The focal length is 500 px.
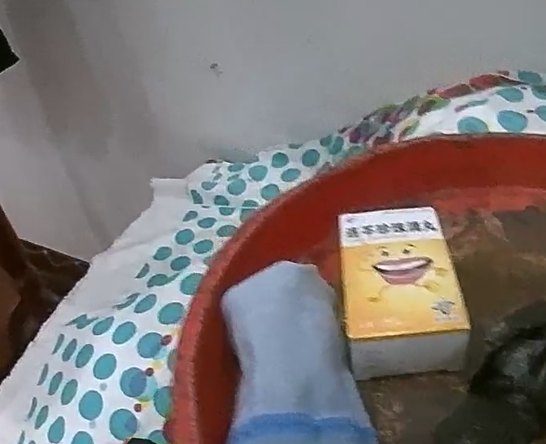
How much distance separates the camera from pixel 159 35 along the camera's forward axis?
0.665m

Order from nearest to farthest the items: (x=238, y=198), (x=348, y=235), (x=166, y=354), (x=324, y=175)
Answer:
(x=348, y=235) < (x=324, y=175) < (x=166, y=354) < (x=238, y=198)

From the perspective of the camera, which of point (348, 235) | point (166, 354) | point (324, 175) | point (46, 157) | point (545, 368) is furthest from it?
point (46, 157)

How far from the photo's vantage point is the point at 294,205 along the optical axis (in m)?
0.274

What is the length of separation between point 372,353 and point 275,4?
468mm

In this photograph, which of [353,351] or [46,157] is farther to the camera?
[46,157]

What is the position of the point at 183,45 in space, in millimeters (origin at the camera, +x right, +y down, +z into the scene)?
(-129, -242, 655)

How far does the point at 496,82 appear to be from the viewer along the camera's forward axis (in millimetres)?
394

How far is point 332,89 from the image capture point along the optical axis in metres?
0.573

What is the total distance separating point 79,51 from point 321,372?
776 millimetres

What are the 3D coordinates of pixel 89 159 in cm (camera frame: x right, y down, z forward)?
(-36.2, -12.9, 93.4)

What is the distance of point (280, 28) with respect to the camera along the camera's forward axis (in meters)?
0.564

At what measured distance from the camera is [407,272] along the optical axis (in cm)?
21.7

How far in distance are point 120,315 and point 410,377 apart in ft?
0.981

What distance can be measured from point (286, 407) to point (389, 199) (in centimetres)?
17.8

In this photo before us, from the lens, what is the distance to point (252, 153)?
27.59 inches

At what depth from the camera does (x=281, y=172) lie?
604mm

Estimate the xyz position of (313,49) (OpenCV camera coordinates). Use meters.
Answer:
(0.040, -0.201, 0.556)

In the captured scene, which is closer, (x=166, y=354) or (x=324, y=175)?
(x=324, y=175)

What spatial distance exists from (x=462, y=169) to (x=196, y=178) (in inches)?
17.20

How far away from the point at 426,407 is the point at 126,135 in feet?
2.458

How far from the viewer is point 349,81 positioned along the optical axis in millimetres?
555

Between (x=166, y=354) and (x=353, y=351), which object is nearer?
(x=353, y=351)
